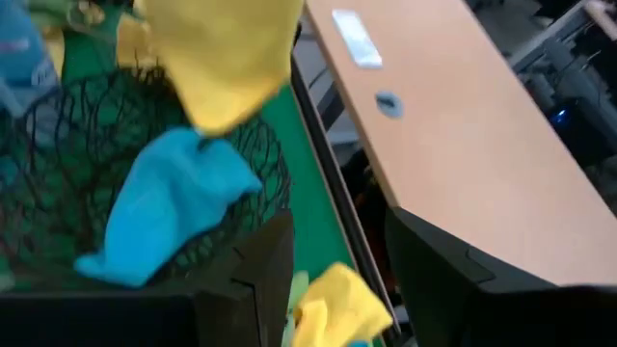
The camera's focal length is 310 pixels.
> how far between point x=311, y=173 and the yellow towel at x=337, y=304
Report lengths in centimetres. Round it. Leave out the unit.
24
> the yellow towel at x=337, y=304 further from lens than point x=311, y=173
no
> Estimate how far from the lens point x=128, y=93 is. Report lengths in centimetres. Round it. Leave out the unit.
46
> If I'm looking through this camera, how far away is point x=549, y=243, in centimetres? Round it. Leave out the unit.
71
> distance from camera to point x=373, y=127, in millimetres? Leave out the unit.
669
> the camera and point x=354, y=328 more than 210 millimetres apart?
yes
